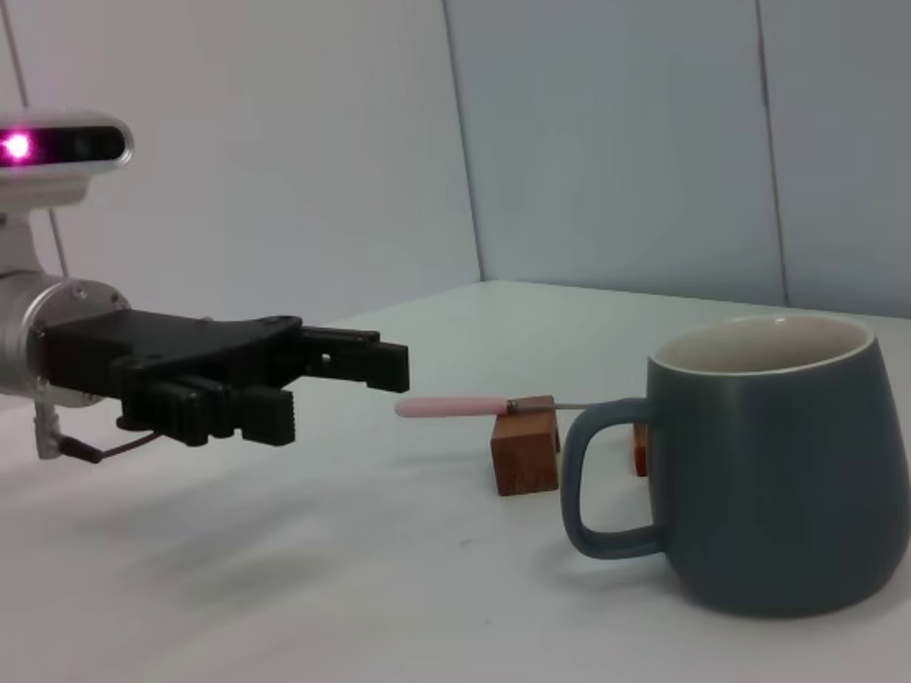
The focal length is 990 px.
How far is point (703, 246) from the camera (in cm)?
84.4
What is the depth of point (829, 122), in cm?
72.7
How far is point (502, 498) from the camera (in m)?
0.479
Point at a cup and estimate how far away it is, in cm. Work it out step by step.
Position in the image: (780, 482)
Endpoints: (563, 486), (905, 453)
Apparent size = sqrt((905 - 563)**2 + (486 - 453)**2) = 344 px
Physical size ~ 12.0 cm
Distance = focal length * physical size / apparent size = 990 * 12.0 / 344 = 34.5 cm
